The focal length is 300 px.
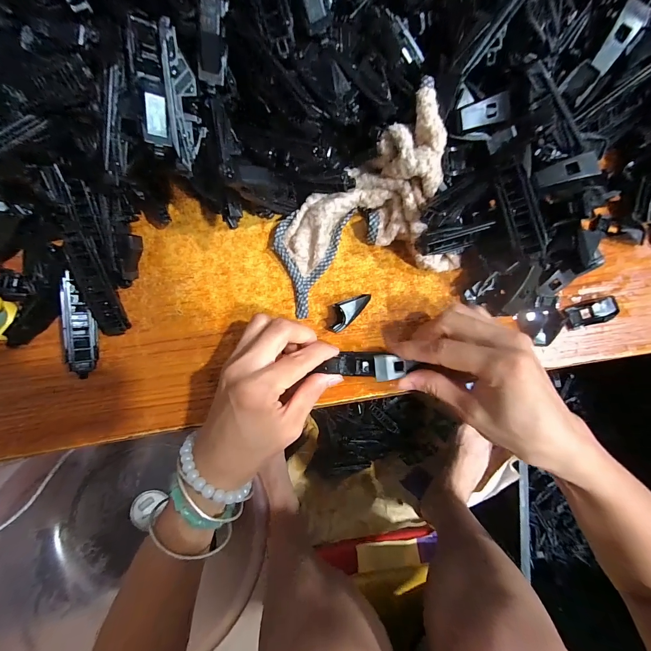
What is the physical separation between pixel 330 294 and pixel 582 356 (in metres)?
0.21

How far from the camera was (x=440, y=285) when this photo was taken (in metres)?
0.25

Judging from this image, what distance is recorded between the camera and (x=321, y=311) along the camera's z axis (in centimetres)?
24.8

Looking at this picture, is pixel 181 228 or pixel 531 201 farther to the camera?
pixel 181 228

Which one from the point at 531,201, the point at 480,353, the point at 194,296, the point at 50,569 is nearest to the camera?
the point at 480,353

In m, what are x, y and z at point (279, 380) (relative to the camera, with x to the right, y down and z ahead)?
(-0.029, 0.035, 0.194)

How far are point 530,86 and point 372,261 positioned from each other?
0.15m

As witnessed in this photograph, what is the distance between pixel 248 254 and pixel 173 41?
0.13 m

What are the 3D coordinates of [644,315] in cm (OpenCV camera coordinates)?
(26.6, -0.8, 25.2)

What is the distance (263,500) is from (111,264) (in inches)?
15.35

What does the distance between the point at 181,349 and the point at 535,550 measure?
0.96 m

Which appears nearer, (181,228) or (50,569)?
(181,228)

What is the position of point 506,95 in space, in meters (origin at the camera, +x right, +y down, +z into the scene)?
(0.123, -0.157, 0.207)

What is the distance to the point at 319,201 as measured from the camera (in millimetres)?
240

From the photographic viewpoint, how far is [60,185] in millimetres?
218

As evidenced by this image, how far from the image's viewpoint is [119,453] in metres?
0.52

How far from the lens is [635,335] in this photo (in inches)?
9.92

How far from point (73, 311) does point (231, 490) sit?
0.17 metres

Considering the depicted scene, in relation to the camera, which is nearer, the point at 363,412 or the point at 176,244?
the point at 176,244

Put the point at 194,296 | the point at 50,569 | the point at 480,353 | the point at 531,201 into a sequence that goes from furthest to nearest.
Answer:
the point at 50,569, the point at 194,296, the point at 531,201, the point at 480,353

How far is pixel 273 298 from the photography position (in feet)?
0.81

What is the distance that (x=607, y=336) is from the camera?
0.25 m

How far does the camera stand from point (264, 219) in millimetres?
254
